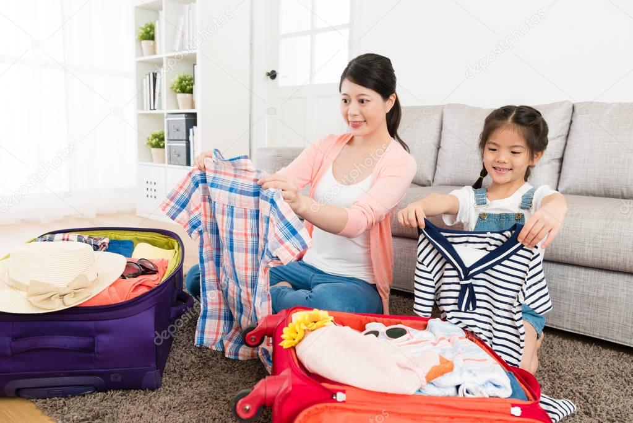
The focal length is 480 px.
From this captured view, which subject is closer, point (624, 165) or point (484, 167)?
point (484, 167)

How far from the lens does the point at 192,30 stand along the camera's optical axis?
3.05m

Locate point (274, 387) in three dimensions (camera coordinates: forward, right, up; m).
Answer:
(0.75, -0.07, -0.28)

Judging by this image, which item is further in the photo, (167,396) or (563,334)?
(563,334)

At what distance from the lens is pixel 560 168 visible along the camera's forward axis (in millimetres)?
1979

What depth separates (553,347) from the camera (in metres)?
1.42

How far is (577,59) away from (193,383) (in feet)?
7.36

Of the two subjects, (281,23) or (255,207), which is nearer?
(255,207)

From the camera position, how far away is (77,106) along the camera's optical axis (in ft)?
10.5

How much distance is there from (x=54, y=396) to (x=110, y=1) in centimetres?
307

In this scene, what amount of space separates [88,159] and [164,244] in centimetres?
218

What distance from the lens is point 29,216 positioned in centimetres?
301

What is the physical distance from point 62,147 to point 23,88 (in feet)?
1.37

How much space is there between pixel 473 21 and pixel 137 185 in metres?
2.45

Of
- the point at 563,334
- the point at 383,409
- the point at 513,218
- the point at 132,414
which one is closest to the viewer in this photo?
the point at 383,409

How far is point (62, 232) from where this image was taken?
4.64 feet

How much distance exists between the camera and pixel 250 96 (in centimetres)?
344

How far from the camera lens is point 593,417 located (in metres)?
1.05

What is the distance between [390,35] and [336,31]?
0.44 m

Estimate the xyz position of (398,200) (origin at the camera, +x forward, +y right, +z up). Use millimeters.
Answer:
(1281, 222, 28)

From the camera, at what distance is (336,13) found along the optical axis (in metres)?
3.18

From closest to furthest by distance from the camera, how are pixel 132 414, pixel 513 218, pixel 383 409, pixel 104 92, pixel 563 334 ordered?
pixel 383 409 → pixel 132 414 → pixel 513 218 → pixel 563 334 → pixel 104 92

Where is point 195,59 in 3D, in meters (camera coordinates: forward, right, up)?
(3.20, -0.82, 1.02)
